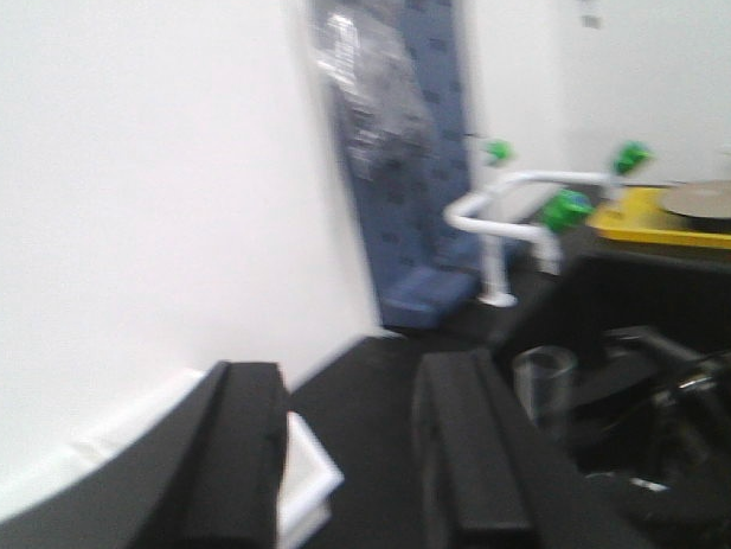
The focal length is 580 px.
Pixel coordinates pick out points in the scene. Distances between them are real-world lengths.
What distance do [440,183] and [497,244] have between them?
0.171m

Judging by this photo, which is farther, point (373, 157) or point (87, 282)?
point (373, 157)

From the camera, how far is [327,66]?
79.3 centimetres

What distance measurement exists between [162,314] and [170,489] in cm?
66.0

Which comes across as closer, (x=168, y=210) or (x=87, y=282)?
(x=87, y=282)

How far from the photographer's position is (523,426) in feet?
0.304

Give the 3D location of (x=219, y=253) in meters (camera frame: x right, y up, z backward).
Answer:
(-0.188, 0.027, -0.747)

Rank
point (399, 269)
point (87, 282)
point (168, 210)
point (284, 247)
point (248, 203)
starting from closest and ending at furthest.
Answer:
point (87, 282) < point (168, 210) < point (248, 203) < point (284, 247) < point (399, 269)

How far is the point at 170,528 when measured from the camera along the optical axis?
7.1 centimetres

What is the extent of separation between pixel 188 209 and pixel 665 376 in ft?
1.777

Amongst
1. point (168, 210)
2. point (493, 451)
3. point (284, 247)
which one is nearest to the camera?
point (493, 451)

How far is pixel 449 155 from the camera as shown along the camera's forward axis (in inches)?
42.43

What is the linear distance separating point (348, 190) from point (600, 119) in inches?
33.91

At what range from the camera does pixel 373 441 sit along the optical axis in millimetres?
726

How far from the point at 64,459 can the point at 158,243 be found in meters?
0.248

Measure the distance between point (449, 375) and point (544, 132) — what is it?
1.472 metres

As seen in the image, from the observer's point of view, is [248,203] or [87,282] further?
[248,203]

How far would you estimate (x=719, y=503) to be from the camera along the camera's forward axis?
298 mm

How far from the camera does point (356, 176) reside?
87.9 centimetres

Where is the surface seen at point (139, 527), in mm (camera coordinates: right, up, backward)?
(-24, -27, -64)

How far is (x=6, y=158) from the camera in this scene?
547 mm

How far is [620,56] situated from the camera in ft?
4.448

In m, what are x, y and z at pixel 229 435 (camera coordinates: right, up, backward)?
(-0.021, -0.025, -0.092)
